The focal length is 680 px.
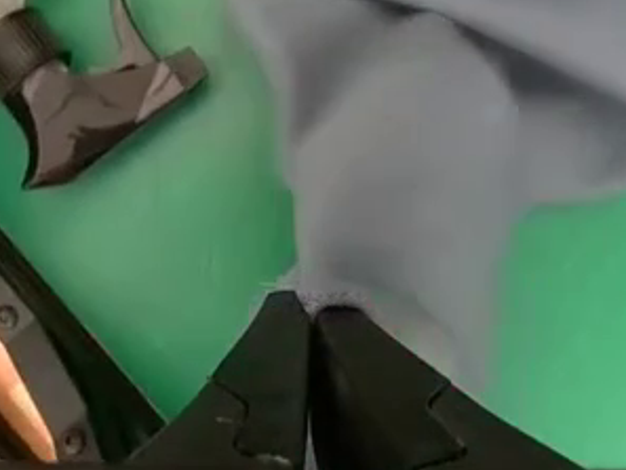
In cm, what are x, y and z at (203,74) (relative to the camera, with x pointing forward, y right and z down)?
(24.7, -4.1, -5.9)

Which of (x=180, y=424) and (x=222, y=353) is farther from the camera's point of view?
(x=222, y=353)

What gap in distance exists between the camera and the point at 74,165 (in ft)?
0.771

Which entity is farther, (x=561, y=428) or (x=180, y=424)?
(x=561, y=428)

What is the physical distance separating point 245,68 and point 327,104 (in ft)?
0.124

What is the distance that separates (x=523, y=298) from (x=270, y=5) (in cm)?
15.0

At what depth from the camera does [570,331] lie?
0.284 metres

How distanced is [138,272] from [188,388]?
5.3 cm

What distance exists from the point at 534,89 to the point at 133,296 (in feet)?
0.578

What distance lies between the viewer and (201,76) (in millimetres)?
247

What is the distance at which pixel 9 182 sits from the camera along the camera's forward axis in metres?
0.270

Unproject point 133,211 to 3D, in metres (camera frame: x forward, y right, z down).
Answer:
(0.273, -0.074, -0.009)

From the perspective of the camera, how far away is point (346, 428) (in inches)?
3.05

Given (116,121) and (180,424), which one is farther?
(116,121)

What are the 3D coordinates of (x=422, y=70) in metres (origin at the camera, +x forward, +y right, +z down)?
(0.252, 0.039, -0.060)

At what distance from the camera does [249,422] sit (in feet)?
0.213

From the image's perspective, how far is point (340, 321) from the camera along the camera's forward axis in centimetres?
9.3

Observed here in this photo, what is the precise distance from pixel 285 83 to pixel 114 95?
0.208 ft

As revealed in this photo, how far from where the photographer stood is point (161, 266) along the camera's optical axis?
277mm

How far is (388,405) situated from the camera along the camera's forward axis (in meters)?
0.071

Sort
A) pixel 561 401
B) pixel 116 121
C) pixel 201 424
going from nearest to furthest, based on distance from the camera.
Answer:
pixel 201 424 < pixel 116 121 < pixel 561 401

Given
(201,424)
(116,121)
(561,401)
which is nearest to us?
(201,424)

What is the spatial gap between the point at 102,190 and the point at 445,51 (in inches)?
5.66
